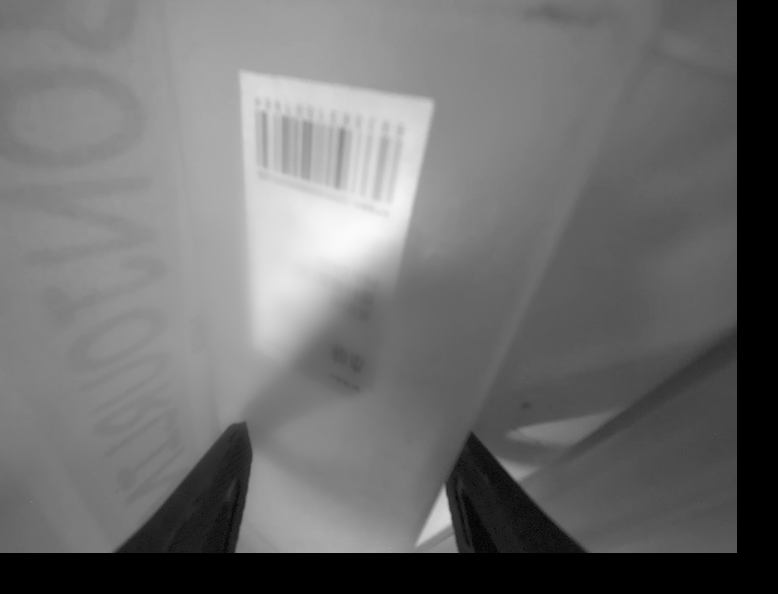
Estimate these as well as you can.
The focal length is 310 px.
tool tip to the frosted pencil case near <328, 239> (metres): 0.064
